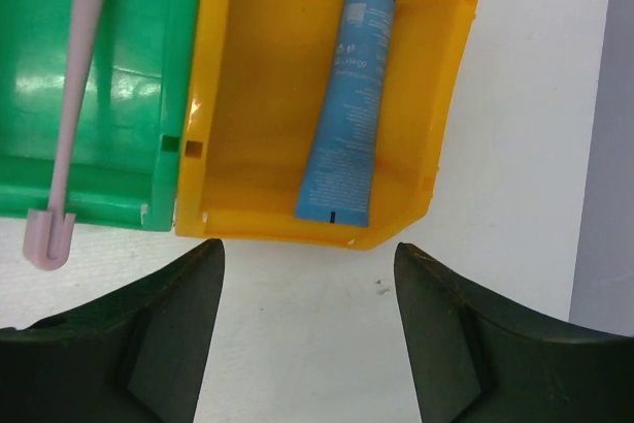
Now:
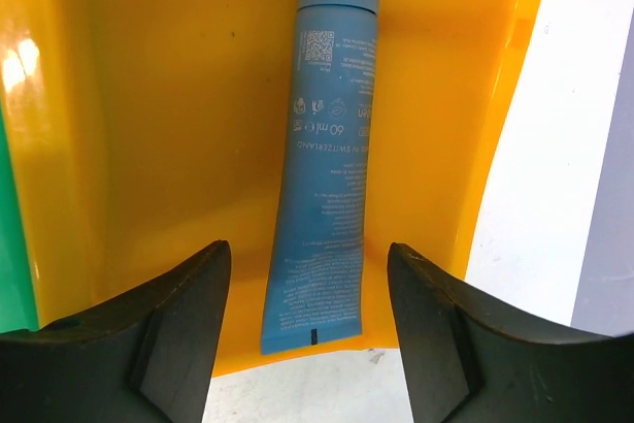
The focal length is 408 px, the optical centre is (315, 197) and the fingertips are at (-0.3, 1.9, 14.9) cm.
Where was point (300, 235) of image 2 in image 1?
[331, 132]
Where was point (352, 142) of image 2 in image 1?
[371, 74]
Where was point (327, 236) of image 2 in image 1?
[349, 137]
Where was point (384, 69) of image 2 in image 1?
[396, 37]
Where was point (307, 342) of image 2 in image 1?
[328, 219]
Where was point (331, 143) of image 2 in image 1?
[357, 72]
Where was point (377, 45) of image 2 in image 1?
[393, 20]
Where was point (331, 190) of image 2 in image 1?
[354, 103]
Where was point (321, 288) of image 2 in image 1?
[341, 180]
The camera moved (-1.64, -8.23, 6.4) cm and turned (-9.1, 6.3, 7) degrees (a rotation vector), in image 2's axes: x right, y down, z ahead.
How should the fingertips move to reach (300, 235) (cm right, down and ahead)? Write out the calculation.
In image 1: (331, 132)
Lens distortion: small
Without the rotation = (331, 132) rotated by (9.1, -6.3, -7) degrees = (273, 64)
Shift in y = 64 − 235 = -171 px
Pixels from centre = 64 − 197 = -133 px
Depth = (focal length × move down − pixels from centre × move ahead) / shift = (408 × (-8.23) − (-133) × 6.4) / (-171) = (-3357.84 − (-851.2)) / (-171) = -2506.64 / (-171) = 14.7 cm
Right of the camera = (x − centre x) × depth / focal length = (300 − 315) × 14.7 / 408 = -0.5 cm
Down from the camera = (y − centre y) × depth / focal length = (235 − 197) × 14.7 / 408 = 1.4 cm
Offset = (right, down, depth) − fingertips = (-0.5, 1.4, 14.7) − (-0.3, 1.9, 14.9) = (-0.2, -0.5, -0.2) cm
Between the fingers? yes
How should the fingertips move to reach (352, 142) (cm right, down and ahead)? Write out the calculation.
In image 1: (371, 74)
Lens distortion: small
Without the rotation = (371, 74) rotated by (9.1, -6.3, -7) degrees = (308, -3)
Shift in y = -3 − 142 = -145 px
Pixels from centre = -3 − 197 = -200 px
Depth = (focal length × move down − pixels from centre × move ahead) / shift = (408 × (-8.23) − (-200) × 6.4) / (-145) = (-3357.84 − (-1280)) / (-145) = -2077.84 / (-145) = 14.3 cm
Right of the camera = (x − centre x) × depth / focal length = (352 − 315) × 14.3 / 408 = 1.3 cm
Down from the camera = (y − centre y) × depth / focal length = (142 − 197) × 14.3 / 408 = -1.9 cm
Offset = (right, down, depth) − fingertips = (1.3, -1.9, 14.3) − (-0.3, 1.9, 14.9) = (1.6, -3.8, -0.6) cm
Between the fingers? no
